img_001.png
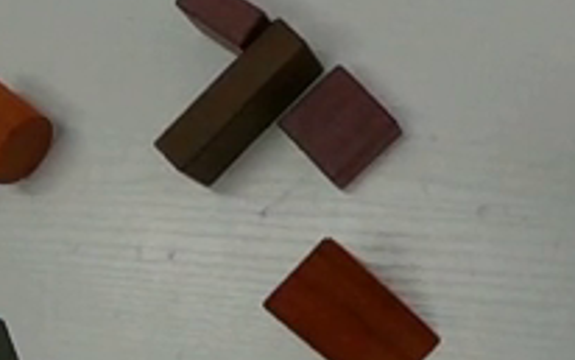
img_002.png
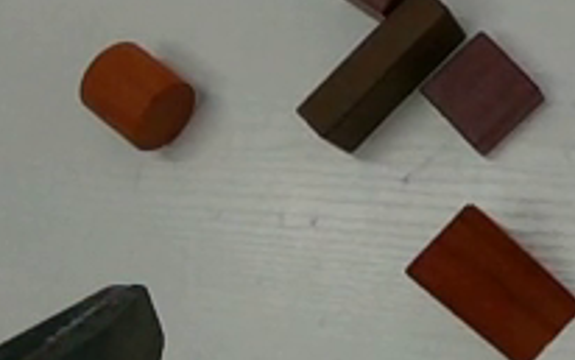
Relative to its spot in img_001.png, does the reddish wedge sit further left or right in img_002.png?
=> Right.
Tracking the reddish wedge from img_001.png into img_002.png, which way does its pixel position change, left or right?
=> Right.
